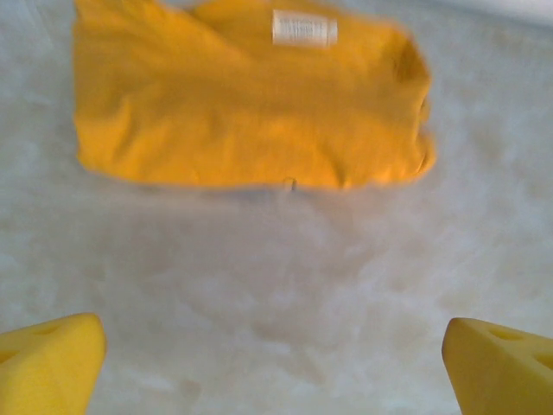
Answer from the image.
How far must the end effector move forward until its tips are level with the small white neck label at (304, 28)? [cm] 20.2 cm.
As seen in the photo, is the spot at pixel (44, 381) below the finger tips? Yes.
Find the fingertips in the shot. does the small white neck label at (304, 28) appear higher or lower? Higher.
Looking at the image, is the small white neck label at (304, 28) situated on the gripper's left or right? Right.
